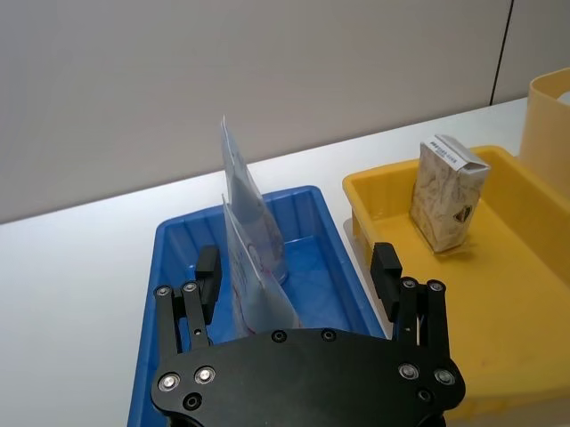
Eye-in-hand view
Q1. I'm trying to figure out if the spot at pixel <296, 172> or the spot at pixel <63, 347> is closer to the camera. Which? Reply in plain English.
A1. That's the spot at pixel <63, 347>.

Q2. Estimate depth: the spot at pixel <236, 189>. Reply in plain English.
A2. 0.273 metres from the camera.

Q3. At what distance from the camera does the spot at pixel <142, 260> appear? Reply in plain English.
A3. Roughly 0.446 metres.

Q4. The spot at pixel <262, 367> from the spot at pixel <63, 347>, distance? Reply in plain English.
A4. Roughly 0.344 metres in a straight line.

Q5. Find the distance between the spot at pixel <482, 349> and the camera. Reply in plain English.
A5. I'd say 0.299 metres.

